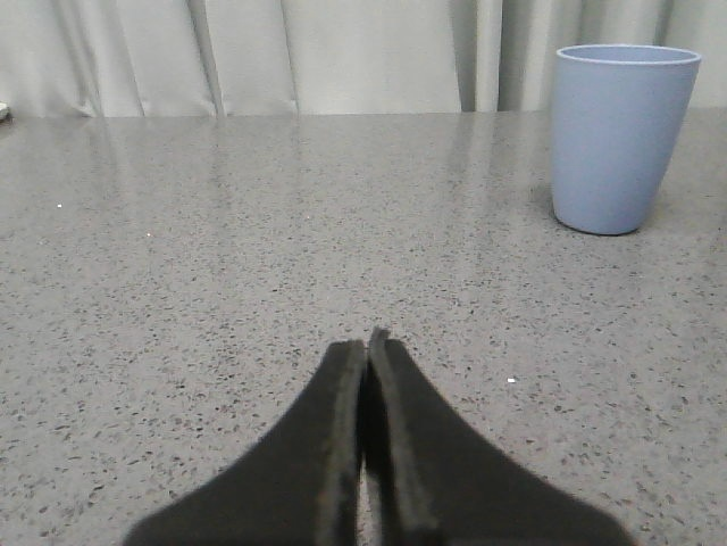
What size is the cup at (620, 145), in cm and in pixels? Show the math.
True span: about 12.0 cm
Edge pixels: (613, 234), (629, 46)
Apparent span = sqrt((629 - 613)^2 + (234 - 46)^2) = 189 px
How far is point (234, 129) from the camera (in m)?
0.606
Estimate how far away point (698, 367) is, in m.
0.234
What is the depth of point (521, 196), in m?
0.416
